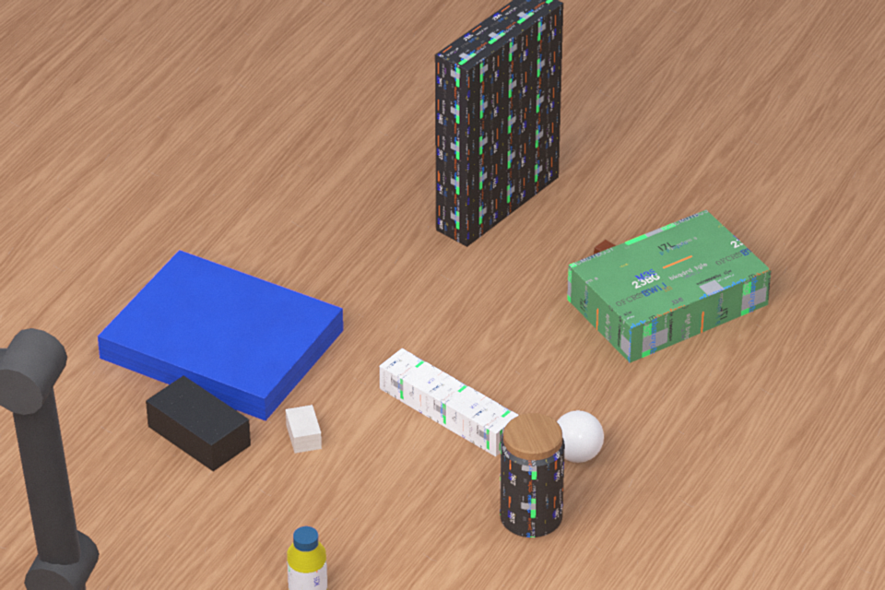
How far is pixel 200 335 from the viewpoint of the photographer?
3.97 m

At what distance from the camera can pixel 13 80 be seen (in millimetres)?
4457

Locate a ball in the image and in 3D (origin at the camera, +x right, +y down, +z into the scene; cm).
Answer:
(581, 436), at (17.2, 17.6, 380.0)

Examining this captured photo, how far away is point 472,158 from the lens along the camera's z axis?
4.07 m

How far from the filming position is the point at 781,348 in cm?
400.7

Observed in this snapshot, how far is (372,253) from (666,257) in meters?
0.41

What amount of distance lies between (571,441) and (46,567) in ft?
2.34

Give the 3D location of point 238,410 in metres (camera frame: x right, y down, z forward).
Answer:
(-0.262, 0.148, 3.916)

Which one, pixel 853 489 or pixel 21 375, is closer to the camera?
pixel 21 375

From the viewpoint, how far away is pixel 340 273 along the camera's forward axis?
4.12 m

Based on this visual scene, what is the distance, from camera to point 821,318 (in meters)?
4.05

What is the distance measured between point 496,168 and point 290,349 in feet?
1.34

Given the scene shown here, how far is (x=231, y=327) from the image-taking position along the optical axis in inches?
156.64

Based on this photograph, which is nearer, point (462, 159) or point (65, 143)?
point (462, 159)

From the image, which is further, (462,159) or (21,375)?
(462,159)

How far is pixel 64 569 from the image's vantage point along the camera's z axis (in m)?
3.45

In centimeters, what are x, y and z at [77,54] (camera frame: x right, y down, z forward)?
(-53.7, -35.4, 450.5)

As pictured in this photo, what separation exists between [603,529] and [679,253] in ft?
1.55
